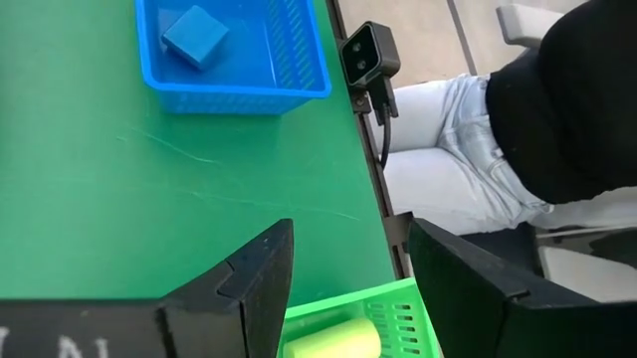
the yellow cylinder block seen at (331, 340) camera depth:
20 cm.
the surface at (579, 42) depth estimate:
50 cm.
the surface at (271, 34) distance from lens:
26 cm.
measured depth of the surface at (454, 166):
67 cm.
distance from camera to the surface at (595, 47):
48 cm.
